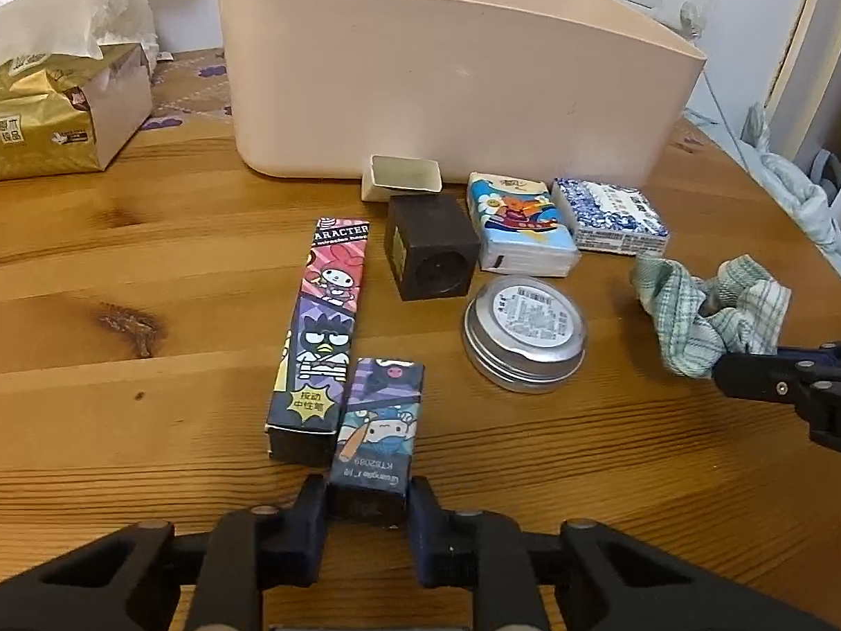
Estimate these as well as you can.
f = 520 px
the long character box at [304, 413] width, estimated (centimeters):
2.3
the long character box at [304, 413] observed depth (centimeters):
16.2
